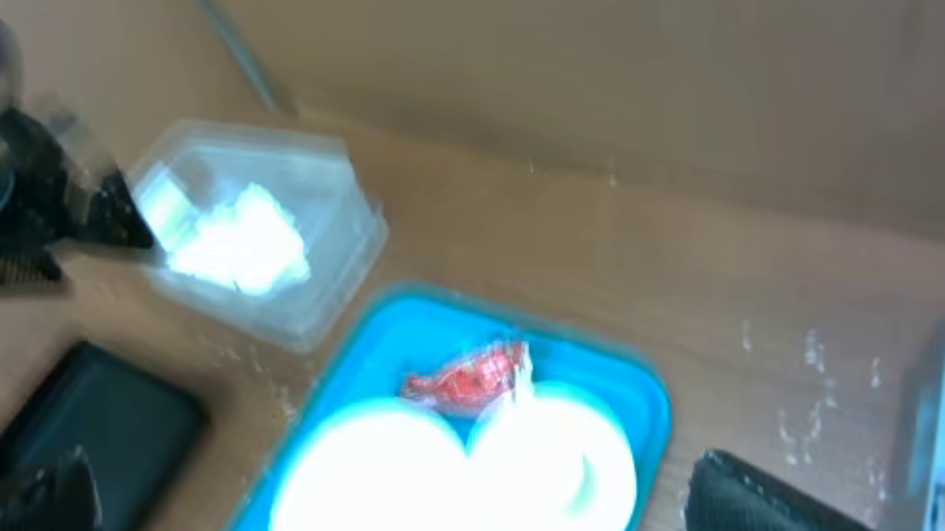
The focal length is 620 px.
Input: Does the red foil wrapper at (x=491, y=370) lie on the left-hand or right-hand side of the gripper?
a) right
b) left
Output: a) right
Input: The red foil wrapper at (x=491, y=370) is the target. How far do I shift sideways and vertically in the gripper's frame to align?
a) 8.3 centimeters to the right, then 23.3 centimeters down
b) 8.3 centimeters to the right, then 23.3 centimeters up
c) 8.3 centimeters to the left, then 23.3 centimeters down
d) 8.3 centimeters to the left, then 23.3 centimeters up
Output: a) 8.3 centimeters to the right, then 23.3 centimeters down
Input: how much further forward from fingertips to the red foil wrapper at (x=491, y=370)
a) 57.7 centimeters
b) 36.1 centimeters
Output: b) 36.1 centimeters
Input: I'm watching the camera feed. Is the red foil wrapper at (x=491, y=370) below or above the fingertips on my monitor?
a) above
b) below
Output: a) above
